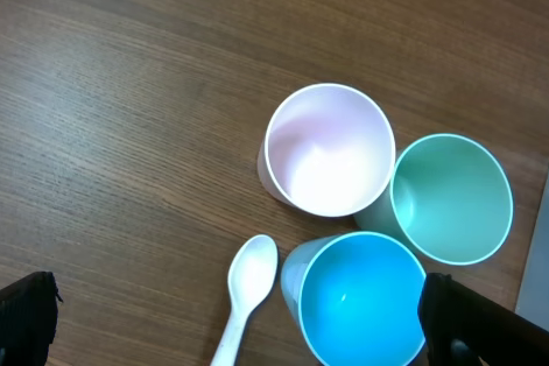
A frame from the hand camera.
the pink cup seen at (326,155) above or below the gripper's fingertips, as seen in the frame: above
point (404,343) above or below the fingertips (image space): below
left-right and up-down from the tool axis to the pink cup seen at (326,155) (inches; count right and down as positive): (2.6, 2.1)
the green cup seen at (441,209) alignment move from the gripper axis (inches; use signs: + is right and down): (5.6, 3.1)
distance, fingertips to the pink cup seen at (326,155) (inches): 8.2
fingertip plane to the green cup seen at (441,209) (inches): 6.0
